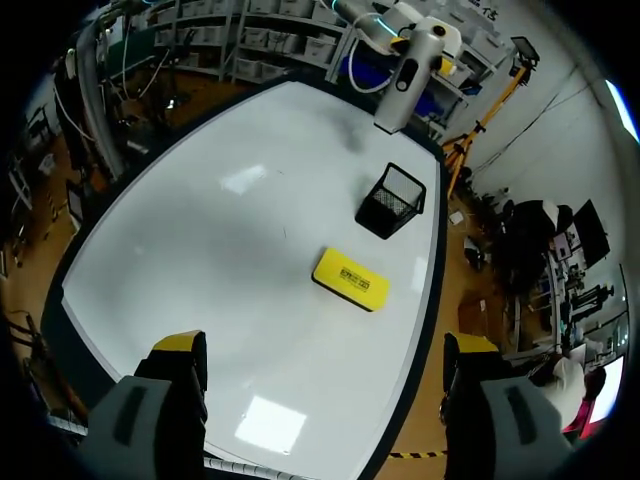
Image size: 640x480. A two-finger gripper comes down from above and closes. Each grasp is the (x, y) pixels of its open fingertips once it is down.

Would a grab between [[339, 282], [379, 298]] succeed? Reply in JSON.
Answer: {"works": false, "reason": "finger_hits_object"}

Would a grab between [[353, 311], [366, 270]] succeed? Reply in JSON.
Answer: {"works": true}

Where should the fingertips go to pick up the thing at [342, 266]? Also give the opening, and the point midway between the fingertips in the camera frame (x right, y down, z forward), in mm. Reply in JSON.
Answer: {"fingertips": [[335, 308], [351, 257]], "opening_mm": 85, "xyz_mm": [28, 54, 304]}

